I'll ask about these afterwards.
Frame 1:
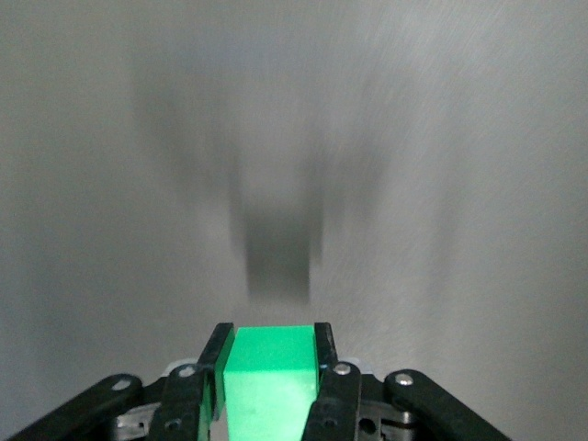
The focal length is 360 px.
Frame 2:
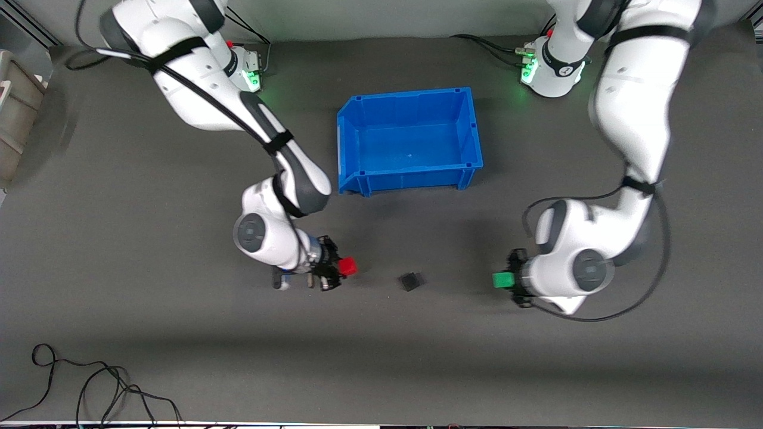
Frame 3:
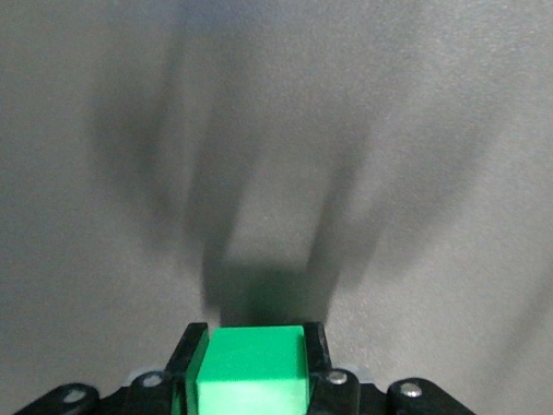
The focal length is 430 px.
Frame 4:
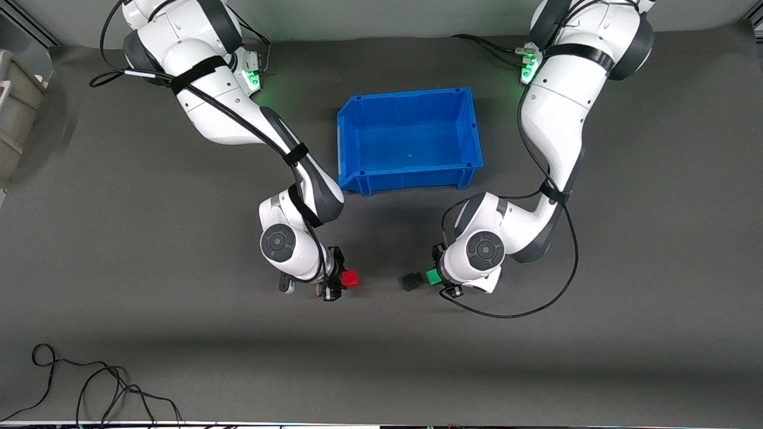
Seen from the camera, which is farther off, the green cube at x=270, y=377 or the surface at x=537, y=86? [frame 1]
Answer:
surface at x=537, y=86
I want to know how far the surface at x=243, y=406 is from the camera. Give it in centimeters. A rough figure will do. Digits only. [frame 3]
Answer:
13
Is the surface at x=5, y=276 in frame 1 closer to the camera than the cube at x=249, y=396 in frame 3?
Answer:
No.
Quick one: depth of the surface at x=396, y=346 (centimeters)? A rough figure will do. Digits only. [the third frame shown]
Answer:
16
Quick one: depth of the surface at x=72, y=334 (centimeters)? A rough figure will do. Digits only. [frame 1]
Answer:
23
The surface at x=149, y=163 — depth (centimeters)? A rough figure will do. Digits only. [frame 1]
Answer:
20
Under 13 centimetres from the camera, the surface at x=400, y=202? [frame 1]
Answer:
No.
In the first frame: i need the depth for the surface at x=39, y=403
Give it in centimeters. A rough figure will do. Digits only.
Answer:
25
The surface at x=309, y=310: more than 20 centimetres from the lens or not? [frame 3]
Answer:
No.
